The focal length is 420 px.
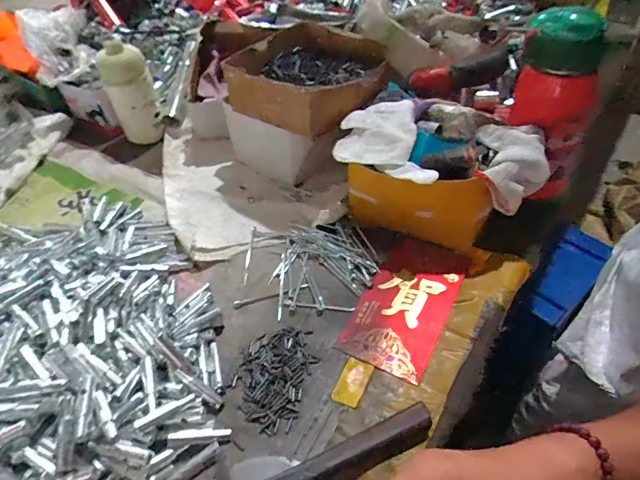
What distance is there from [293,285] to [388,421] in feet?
0.576

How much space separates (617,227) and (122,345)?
4.588 ft

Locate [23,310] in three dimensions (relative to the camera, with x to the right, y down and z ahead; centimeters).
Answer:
(-27.1, 6.4, 38.0)

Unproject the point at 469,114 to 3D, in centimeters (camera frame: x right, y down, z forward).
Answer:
(17.6, -14.8, 49.0)

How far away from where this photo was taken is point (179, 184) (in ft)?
1.946

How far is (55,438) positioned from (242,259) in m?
0.251

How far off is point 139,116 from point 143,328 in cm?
38.2

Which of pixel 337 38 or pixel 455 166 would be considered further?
pixel 337 38

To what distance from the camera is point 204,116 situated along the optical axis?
1.996 ft

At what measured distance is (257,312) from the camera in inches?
17.68

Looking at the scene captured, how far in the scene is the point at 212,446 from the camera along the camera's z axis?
34.8 centimetres

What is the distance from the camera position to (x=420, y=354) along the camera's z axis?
392 mm

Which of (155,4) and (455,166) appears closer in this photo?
(455,166)

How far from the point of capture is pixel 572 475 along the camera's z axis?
0.905 feet

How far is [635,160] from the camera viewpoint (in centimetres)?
136.4

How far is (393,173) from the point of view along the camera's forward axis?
442 millimetres

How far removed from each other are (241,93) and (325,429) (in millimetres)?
398

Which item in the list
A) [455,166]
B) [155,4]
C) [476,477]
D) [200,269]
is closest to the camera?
[476,477]

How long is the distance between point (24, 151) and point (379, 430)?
645 mm

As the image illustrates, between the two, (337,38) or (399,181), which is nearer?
(399,181)

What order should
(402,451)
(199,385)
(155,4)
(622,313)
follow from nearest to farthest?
(402,451) → (199,385) → (622,313) → (155,4)

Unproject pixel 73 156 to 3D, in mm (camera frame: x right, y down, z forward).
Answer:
(-388, -132, 655)

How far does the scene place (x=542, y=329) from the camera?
0.701 metres
